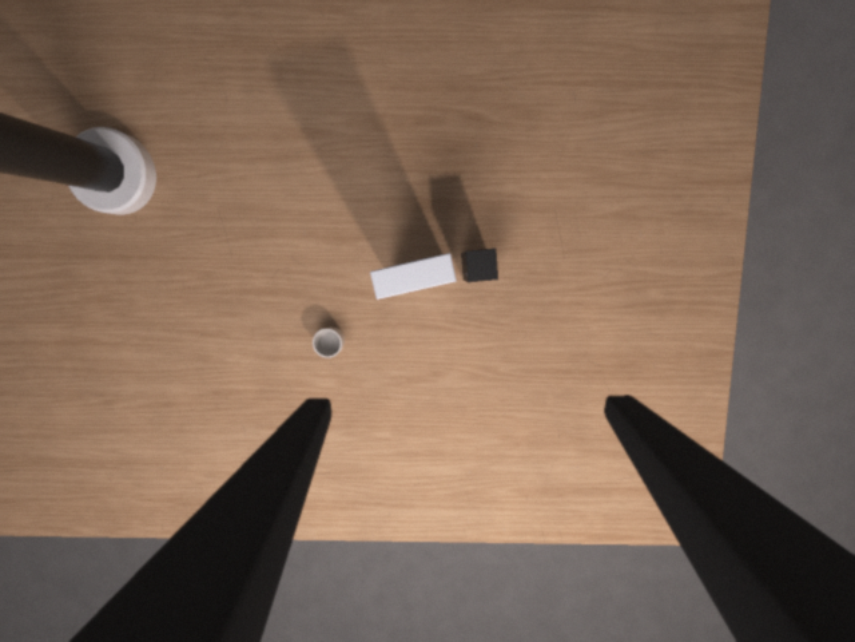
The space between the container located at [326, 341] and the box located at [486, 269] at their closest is 152 mm.
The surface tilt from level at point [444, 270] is 0°.
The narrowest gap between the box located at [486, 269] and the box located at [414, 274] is 16 mm.
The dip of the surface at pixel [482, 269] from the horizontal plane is 0°.
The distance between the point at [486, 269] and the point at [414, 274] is 114 mm.
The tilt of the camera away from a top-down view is 8°.
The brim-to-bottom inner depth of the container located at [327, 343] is 21 mm.
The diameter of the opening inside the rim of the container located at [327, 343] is 29 mm.
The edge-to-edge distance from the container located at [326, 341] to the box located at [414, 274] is 80 mm.
